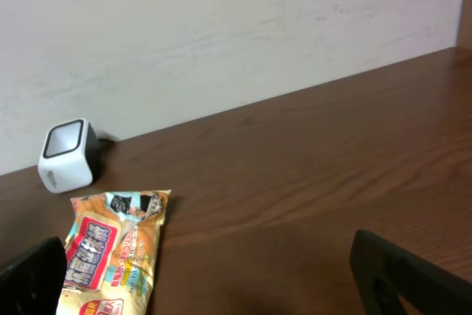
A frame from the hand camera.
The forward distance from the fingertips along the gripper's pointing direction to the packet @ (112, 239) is 6.8 inches.
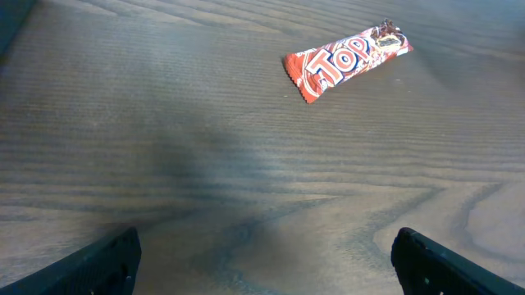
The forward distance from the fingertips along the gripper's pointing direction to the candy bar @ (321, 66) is 7.4 inches.
